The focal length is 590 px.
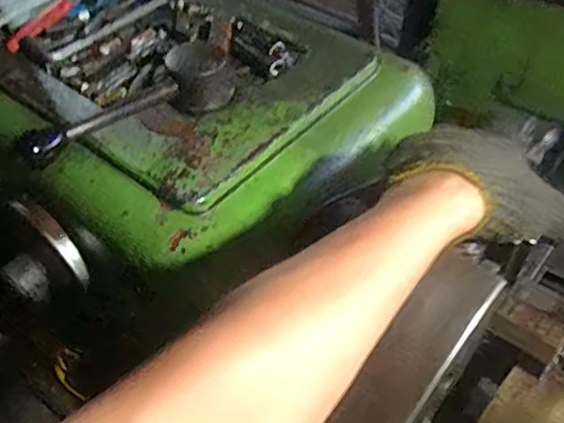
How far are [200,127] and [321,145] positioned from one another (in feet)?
0.38

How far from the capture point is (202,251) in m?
0.49

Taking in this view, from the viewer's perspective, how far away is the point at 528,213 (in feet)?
1.28

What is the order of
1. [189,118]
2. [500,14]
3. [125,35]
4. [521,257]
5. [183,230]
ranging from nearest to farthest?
[521,257], [183,230], [189,118], [125,35], [500,14]

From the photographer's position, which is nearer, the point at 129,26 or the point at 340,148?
the point at 340,148

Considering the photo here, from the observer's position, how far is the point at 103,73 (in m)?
0.63

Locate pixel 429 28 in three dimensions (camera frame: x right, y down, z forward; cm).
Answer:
(38.3, -47.7, 158.4)

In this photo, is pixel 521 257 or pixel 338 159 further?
pixel 338 159

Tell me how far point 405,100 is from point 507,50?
0.97 m

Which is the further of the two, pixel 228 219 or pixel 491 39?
pixel 491 39

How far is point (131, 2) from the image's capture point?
0.69m

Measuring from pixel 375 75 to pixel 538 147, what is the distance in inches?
42.42

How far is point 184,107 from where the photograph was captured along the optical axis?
558mm

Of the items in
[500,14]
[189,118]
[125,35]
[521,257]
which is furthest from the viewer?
[500,14]

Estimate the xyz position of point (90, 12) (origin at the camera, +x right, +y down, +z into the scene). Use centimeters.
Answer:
(-22.4, -23.2, 68.5)

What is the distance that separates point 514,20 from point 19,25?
1185mm

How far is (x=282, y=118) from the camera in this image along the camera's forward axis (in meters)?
0.56

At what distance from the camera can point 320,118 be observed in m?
0.58

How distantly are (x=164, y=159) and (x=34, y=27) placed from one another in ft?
0.93

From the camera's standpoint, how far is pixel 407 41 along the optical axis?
1640 millimetres

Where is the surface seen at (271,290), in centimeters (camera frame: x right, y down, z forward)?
(-0.6, 4.0, 29.5)

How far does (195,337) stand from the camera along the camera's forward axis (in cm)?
26.5

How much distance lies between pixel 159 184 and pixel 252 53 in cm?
20.1
